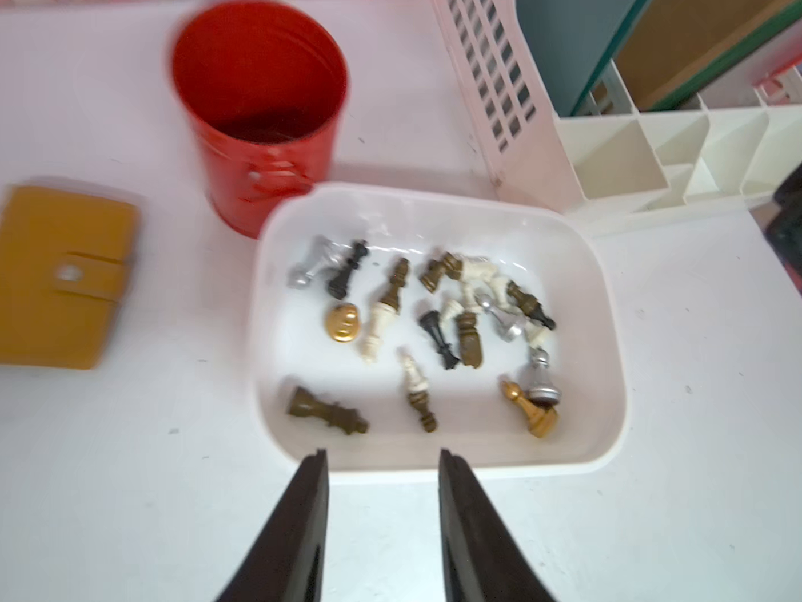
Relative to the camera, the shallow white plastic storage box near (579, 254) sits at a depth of 29.2 cm.
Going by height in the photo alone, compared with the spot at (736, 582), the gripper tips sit higher.
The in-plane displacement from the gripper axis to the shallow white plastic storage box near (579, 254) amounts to 15.3 cm to the right and 4.0 cm down.
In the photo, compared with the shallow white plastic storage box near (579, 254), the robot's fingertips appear lower.
